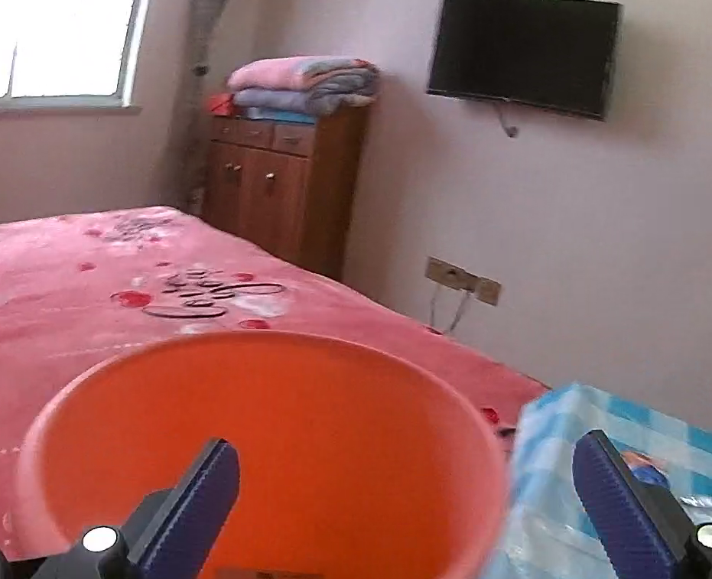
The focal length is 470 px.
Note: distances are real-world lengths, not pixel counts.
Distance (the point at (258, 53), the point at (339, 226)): 1.3 m
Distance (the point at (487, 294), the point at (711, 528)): 1.8 m
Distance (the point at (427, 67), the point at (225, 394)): 1.9 m
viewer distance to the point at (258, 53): 2.6 m
